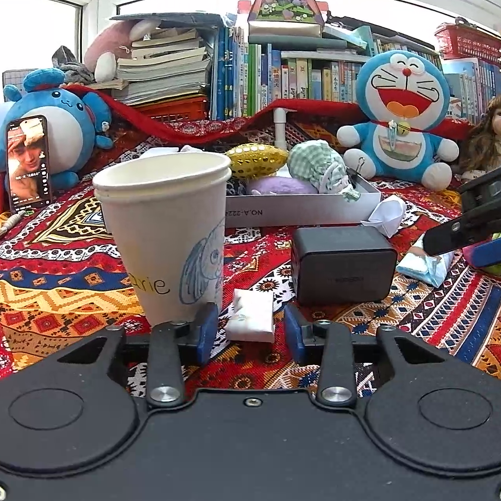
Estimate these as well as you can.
Input: Suppose someone insists the small white tissue packet at (250,321) is not farther from the camera than the blue plush. Are they right or wrong?
Output: right
Input: Starting at the camera, which would the arm touch after the longer straight move, the black block at (340,266) or the blue plush?
Output: the blue plush
Input: To make the paper cup's bounding box enclose the black block at (340,266) as well, do you extend it on the right or left side?
Output: right
Input: If the photo is flipped horizontally, on which side of the black block at (340,266) would the paper cup appear: left or right?
Output: right
Input: Which has fewer pixel columns between it and the image's left edge: the blue plush or the small white tissue packet at (250,321)?
Output: the blue plush
Input: In the camera image, the blue plush is absent from which side of the small white tissue packet at (250,321): left or right?
Output: right
